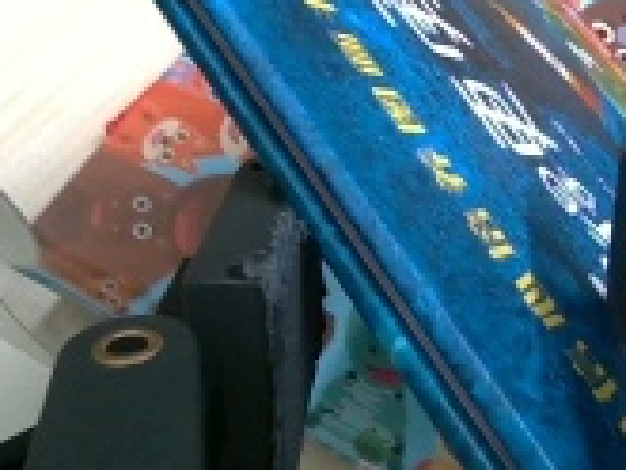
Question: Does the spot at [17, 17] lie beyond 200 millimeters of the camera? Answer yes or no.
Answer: Yes

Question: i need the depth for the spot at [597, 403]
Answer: Roughly 88 millimeters

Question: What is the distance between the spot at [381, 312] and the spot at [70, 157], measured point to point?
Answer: Roughly 275 millimeters

